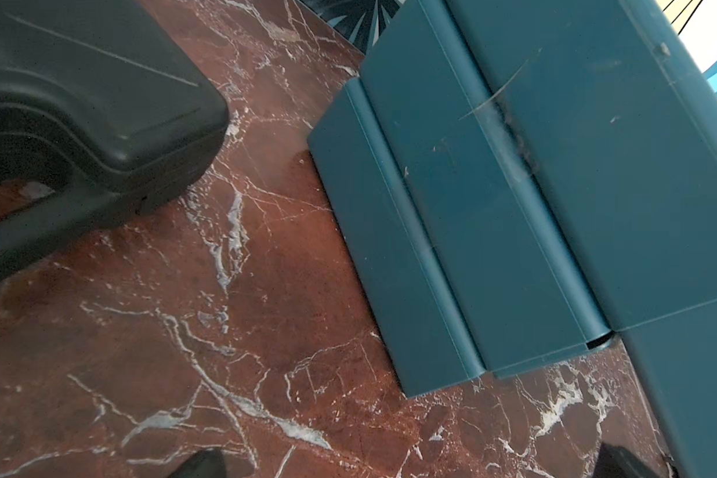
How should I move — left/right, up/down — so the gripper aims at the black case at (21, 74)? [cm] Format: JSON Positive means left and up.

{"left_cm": 14.5, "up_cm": 7.5}

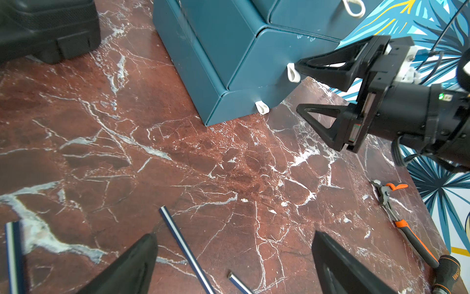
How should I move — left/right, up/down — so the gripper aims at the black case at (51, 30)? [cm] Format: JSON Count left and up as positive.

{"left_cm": 17.9, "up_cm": 11.0}

